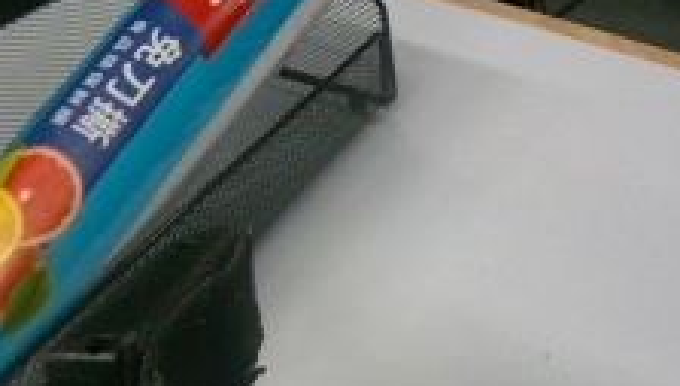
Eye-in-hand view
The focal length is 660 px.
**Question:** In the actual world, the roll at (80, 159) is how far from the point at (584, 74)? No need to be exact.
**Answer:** About 29 centimeters apart.

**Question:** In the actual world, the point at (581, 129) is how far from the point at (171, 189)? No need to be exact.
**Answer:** About 22 centimeters apart.

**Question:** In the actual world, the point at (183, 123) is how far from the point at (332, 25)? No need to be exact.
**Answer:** About 14 centimeters apart.

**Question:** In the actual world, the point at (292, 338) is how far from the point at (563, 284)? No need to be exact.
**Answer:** About 12 centimeters apart.

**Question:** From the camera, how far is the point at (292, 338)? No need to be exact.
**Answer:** Looks like 29 centimeters.

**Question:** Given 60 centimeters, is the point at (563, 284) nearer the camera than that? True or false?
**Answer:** True.

